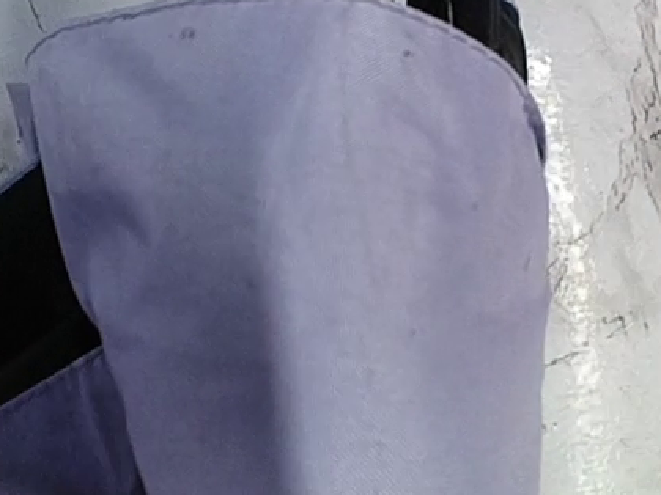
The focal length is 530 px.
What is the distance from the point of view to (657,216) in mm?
114

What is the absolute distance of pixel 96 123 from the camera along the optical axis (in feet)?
0.175

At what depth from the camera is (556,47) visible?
12.1 centimetres

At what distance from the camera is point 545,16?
12.2 cm

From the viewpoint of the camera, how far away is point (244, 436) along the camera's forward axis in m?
0.052

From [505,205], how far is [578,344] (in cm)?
6.9

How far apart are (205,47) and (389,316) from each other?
3.2 cm

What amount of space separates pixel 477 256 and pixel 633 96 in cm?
9.7

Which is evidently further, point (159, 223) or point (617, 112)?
point (617, 112)

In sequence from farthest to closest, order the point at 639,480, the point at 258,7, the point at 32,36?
the point at 32,36 → the point at 639,480 → the point at 258,7

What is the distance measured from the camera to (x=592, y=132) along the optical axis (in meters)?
0.118

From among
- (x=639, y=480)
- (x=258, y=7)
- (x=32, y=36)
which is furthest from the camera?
(x=32, y=36)

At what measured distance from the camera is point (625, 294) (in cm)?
11.2

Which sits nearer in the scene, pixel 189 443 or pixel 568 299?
pixel 189 443

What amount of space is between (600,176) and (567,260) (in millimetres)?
23

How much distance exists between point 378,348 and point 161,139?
0.030 metres

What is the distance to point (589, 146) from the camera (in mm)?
117

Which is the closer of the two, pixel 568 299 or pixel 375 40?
pixel 375 40

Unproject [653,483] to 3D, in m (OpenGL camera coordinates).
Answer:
(0.079, -0.059, -0.105)

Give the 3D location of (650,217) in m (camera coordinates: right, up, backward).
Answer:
(0.078, 0.007, -0.114)

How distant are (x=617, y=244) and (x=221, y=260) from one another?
101 mm

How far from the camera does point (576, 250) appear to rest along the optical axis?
0.114 meters

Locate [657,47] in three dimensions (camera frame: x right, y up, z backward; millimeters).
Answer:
(89, 56, -120)
